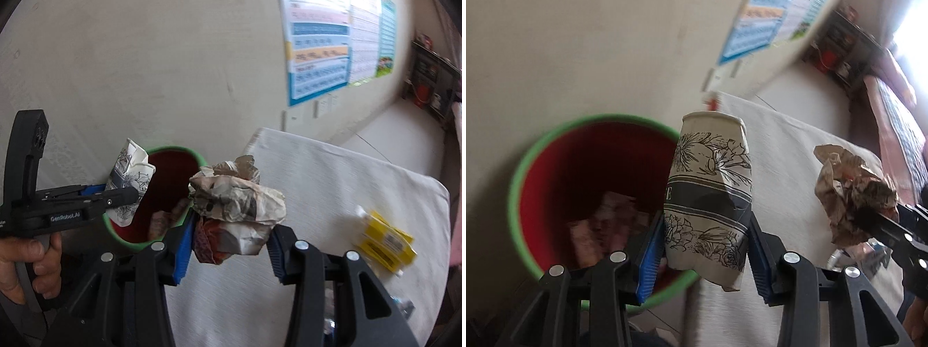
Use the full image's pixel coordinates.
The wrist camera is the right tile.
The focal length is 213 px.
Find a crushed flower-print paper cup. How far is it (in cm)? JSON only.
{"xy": [710, 199], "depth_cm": 9.7}
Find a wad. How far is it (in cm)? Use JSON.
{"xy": [850, 195], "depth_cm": 13.4}
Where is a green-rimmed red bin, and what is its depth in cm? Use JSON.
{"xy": [542, 167], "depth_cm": 21.7}
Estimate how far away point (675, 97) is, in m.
0.502
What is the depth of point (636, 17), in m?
0.230
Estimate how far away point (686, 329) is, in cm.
18.8
